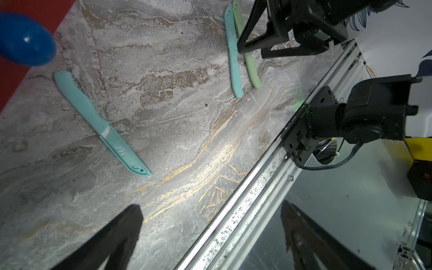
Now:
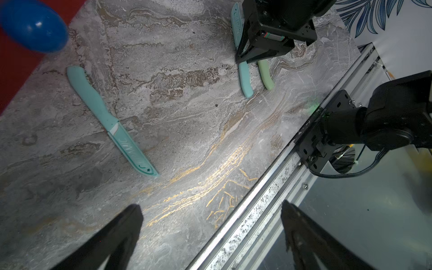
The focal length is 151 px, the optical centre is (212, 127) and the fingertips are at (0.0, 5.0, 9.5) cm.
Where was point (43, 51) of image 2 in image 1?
[32, 65]
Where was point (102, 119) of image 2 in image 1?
[93, 123]
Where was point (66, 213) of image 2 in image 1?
[62, 216]
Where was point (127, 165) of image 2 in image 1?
[121, 167]
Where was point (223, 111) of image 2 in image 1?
[213, 110]
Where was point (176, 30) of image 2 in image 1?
[164, 31]
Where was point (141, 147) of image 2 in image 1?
[133, 149]
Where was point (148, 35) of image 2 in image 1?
[135, 36]
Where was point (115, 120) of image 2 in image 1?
[106, 123]
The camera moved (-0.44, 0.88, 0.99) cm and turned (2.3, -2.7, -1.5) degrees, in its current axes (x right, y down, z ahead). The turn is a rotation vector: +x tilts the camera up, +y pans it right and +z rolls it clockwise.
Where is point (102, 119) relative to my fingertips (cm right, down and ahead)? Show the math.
Match in image 1: (93, 123)
Lens distortion: small
With the camera's turn undone = (93, 123) rotated by (-2.3, 2.7, 1.5) degrees = (104, 126)
Parallax in y = 126 - 119 = 7 px, too small to triangulate
Depth: about 19.3 cm
Right of the camera = (x - centre x) * depth / focal length = (102 - 212) * 19.3 / 151 = -14.1 cm
Down from the camera = (y - centre y) * depth / focal length = (119 - 127) * 19.3 / 151 = -1.0 cm
Offset = (right, down, depth) - fingertips = (-14.1, -1.0, 19.3) - (0.0, 5.0, 9.5) = (-14.1, -6.0, 9.8) cm
Is that point where the fingertips would close? no
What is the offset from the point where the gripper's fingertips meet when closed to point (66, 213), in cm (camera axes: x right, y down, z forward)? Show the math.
Match in image 1: (62, 216)
Lens distortion: small
With the camera's turn undone = (62, 216) rotated by (-2.3, 2.7, 1.5) degrees = (70, 216)
Parallax in x = 70 - 66 = 4 px, too small to triangulate
Depth: about 17.9 cm
Right of the camera: about -17.3 cm
Down from the camera: about 9.6 cm
Offset = (right, down, depth) - fingertips = (-17.3, 9.6, 17.9) - (0.0, 5.0, 9.5) = (-17.3, 4.6, 8.4) cm
Is that point where the fingertips would close? no
